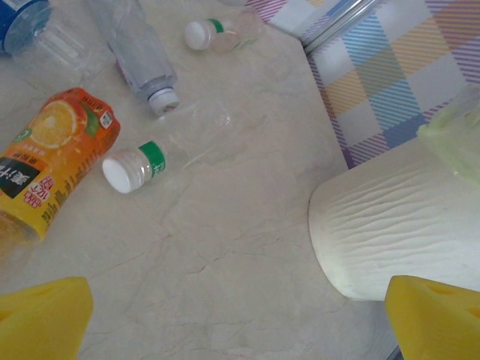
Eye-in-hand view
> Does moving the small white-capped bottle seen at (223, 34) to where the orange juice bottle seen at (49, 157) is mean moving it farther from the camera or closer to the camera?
Closer
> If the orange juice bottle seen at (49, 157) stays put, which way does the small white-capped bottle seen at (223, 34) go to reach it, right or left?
Left
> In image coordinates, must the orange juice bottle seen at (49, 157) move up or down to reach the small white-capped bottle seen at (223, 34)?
Up
